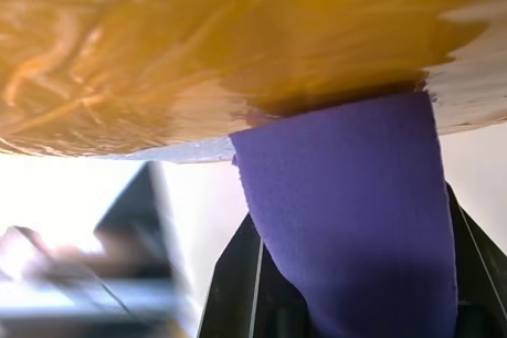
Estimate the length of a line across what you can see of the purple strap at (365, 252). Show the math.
Real span ≈ 2.4 cm
Edge pixels: (279, 271), (453, 234)
Apparent span = √((453 - 279)² + (271 - 234)²) = 178 px
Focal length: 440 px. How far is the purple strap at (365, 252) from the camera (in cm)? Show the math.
Depth = focal length · real span / apparent span = 440 · 2.4 / 178 = 5.9 cm
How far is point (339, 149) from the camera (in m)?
0.055
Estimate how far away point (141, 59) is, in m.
0.050
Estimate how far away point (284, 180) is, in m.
0.057
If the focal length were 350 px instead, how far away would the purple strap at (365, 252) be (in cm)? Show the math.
Depth = focal length · real span / apparent span = 350 · 2.4 / 178 = 4.7 cm
